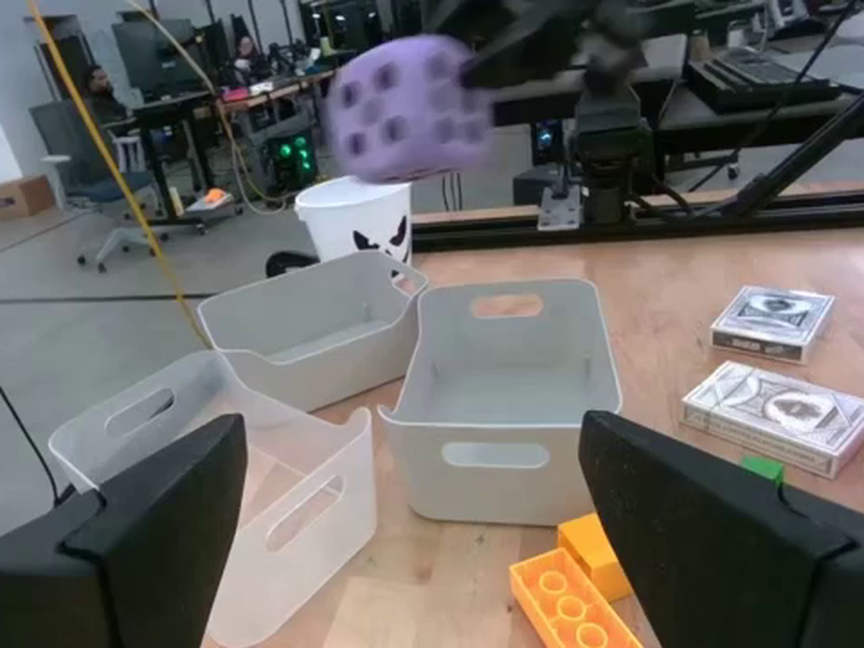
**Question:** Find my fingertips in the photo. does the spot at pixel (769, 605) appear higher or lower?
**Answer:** lower

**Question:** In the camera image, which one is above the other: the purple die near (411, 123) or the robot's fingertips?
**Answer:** the purple die near (411, 123)

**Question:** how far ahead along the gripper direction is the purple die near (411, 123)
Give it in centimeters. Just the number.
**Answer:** 28.9

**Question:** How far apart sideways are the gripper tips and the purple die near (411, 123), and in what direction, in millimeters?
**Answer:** right 24

